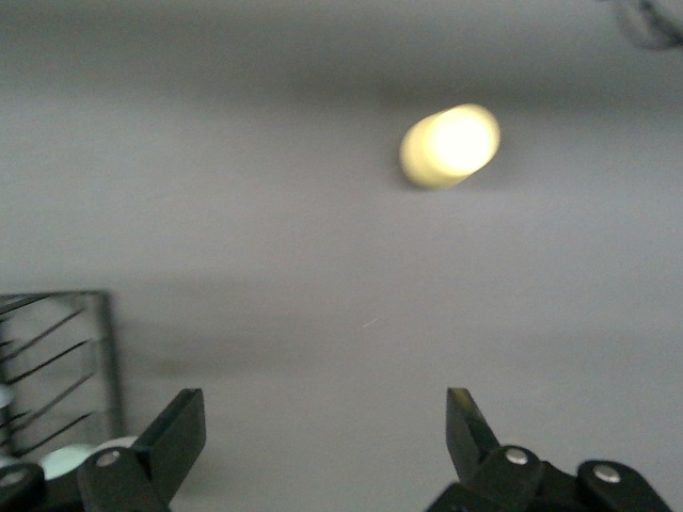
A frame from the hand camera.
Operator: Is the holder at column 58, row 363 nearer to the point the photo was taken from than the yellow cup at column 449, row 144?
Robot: no
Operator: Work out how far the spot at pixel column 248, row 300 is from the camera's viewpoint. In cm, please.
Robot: roughly 46.1 centimeters
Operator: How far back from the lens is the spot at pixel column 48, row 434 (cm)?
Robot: roughly 48.5 centimeters
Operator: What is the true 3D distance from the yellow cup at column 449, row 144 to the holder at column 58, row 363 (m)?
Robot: roughly 0.488 meters
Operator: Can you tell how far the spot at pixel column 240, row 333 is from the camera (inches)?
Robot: roughly 18.4 inches
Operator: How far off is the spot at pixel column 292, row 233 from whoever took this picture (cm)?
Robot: roughly 45.0 centimeters
